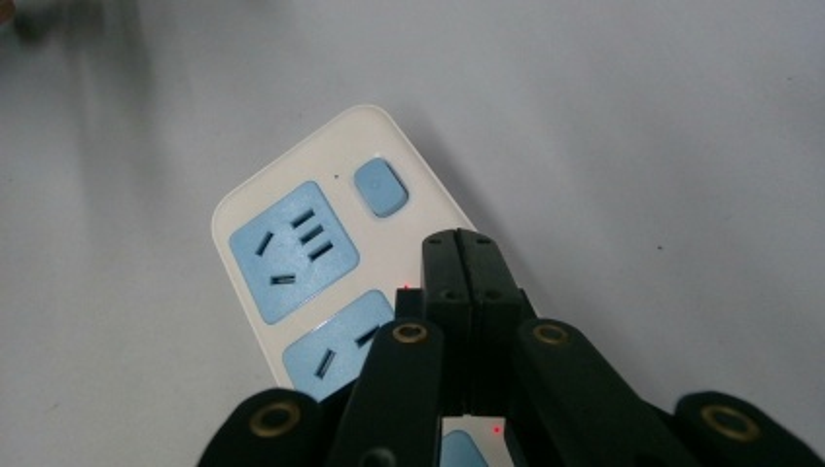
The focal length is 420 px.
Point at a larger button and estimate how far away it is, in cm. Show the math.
Location: (378, 185)
Edge pixels: (364, 198), (397, 177)
Apparent span = √((397 − 364)² + (198 − 177)²) = 39 px
Real span ≈ 1.1 cm
Distance from the camera = focal length × real span / apparent span = 420 × 1.1 / 39 = 11.8 cm
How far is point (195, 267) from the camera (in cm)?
17.1
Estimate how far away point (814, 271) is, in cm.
11.9
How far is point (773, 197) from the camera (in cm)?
12.7
